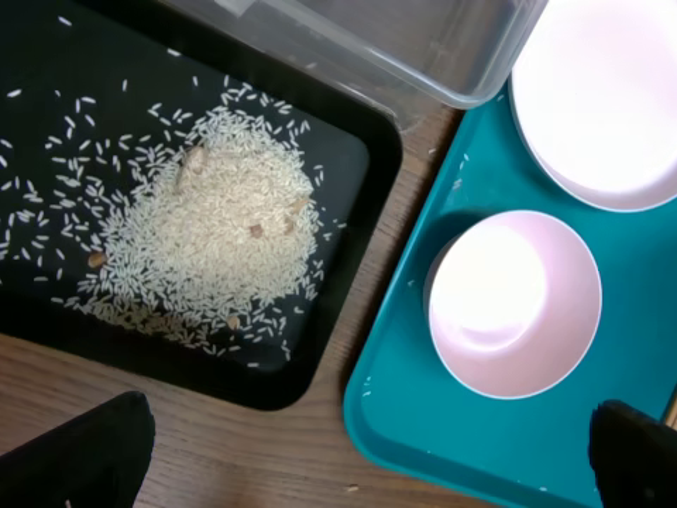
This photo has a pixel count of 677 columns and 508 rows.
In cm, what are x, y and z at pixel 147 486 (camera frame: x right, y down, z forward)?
(-12.3, 15.0, 30.4)

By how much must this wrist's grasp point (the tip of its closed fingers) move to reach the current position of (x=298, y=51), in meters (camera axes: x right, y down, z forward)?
(-0.028, -0.142, 0.152)

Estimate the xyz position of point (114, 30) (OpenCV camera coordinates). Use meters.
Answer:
(-0.128, -0.129, 0.273)

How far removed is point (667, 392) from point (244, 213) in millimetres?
369

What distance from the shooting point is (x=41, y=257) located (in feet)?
0.914

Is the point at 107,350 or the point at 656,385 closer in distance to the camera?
the point at 107,350

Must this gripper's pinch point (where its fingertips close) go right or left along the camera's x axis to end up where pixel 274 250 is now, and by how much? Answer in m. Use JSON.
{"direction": "left", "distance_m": 0.047}

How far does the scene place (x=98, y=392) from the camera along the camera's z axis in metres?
0.293

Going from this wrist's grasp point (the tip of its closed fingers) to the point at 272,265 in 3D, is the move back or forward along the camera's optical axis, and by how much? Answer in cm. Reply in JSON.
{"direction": "forward", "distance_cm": 20.5}

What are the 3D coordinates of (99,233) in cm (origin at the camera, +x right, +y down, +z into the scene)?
(-14.1, -1.2, 28.2)

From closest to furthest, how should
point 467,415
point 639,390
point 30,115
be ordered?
point 30,115
point 467,415
point 639,390

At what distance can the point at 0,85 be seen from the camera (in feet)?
0.877

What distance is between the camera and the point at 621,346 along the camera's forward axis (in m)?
0.349

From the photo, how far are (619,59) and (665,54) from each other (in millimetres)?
41

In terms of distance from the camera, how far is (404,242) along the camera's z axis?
316 mm

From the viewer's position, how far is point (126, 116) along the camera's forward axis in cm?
27.8

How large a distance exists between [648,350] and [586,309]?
114 mm

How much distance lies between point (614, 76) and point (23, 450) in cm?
39.5

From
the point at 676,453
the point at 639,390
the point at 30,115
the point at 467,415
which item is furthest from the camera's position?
the point at 639,390

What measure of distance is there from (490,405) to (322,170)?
0.212 m

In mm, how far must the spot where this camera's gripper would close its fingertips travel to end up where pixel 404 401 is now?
244

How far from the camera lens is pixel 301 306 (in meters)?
0.306

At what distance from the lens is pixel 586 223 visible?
0.335m

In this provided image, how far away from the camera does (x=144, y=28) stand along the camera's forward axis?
0.890ft

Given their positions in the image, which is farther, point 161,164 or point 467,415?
point 467,415

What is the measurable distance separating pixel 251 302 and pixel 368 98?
0.146 meters

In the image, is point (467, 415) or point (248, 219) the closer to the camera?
point (248, 219)
